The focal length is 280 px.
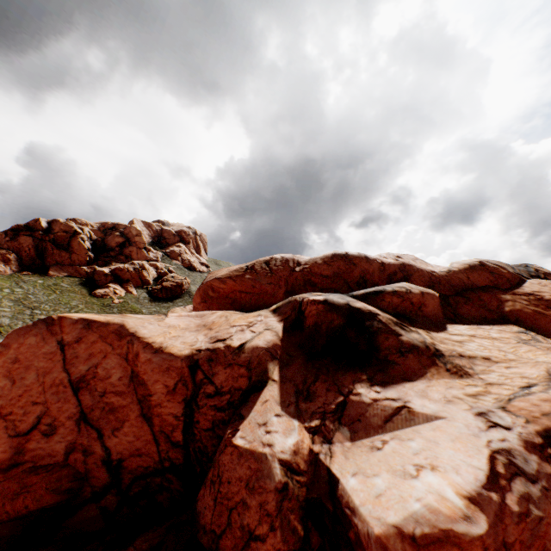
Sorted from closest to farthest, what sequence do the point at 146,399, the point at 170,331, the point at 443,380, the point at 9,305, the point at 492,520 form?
the point at 492,520 → the point at 443,380 → the point at 146,399 → the point at 170,331 → the point at 9,305

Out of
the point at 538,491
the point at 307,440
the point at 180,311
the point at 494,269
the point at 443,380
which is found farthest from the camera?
the point at 180,311

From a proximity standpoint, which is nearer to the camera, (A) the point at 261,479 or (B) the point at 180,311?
(A) the point at 261,479

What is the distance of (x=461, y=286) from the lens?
78.0 feet

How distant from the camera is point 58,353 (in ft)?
54.1

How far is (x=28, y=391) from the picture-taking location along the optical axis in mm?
15484

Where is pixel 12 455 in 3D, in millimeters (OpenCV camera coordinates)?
(-13985, 9544, 14648)

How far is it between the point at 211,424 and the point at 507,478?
12.2 metres

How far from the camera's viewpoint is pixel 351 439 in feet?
40.1

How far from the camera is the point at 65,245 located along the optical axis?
5800cm

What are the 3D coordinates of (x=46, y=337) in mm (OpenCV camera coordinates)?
(-13950, 3795, 16750)

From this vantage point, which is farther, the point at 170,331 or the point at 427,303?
the point at 427,303

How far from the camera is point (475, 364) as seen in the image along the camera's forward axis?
1439cm

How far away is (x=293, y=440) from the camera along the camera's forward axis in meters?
11.6

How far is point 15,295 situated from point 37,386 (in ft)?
129

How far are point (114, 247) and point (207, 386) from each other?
66.0 m

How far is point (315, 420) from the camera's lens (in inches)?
501

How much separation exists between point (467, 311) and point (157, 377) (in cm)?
2282

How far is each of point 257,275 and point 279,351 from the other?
34.1ft

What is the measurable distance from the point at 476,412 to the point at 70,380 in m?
20.7

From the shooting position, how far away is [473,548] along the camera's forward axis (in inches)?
281

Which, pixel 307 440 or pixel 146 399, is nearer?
pixel 307 440

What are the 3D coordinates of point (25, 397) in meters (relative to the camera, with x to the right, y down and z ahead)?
(-13.97, 6.81, 15.39)
